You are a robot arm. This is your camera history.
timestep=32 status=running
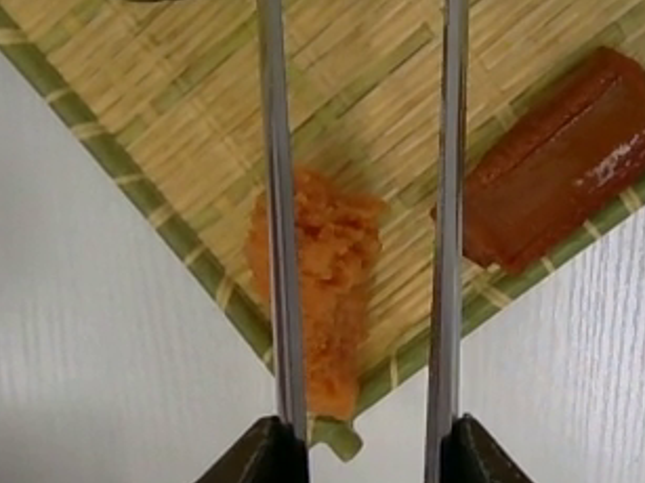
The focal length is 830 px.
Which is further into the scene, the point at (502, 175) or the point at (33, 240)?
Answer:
The point at (33, 240) sits farther back.
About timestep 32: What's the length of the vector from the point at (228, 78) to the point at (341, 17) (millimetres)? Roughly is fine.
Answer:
About 38 mm.
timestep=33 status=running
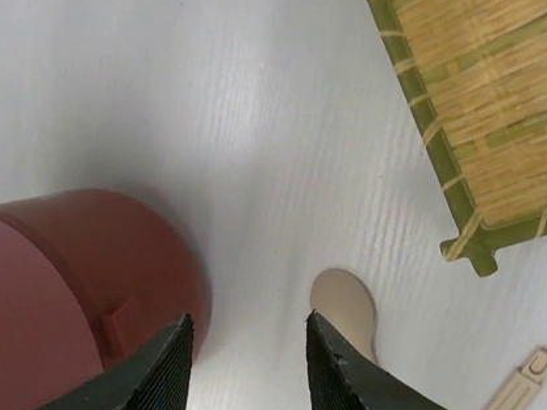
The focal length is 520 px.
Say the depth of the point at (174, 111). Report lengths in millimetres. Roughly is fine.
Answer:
Looks like 295 mm.
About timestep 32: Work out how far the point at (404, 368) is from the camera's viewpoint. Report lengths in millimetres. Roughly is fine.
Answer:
The camera is 252 mm from the point at (404, 368).
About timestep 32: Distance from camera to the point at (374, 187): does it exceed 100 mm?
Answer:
Yep
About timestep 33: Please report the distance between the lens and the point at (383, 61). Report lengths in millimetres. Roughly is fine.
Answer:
Approximately 240 mm.
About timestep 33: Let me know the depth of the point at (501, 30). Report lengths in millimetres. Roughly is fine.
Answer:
The camera is 213 mm from the point at (501, 30).
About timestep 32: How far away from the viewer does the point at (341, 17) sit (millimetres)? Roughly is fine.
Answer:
249 mm.
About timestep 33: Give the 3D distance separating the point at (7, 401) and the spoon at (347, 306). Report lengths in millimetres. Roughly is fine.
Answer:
Roughly 164 mm in a straight line.
